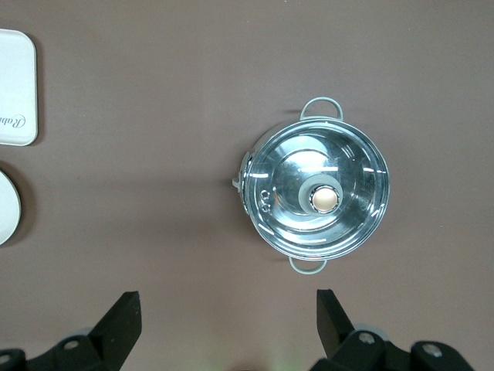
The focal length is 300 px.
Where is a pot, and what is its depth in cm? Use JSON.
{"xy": [316, 195], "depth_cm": 45.1}
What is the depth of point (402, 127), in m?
0.61
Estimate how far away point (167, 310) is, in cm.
67.5
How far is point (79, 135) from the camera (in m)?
0.61
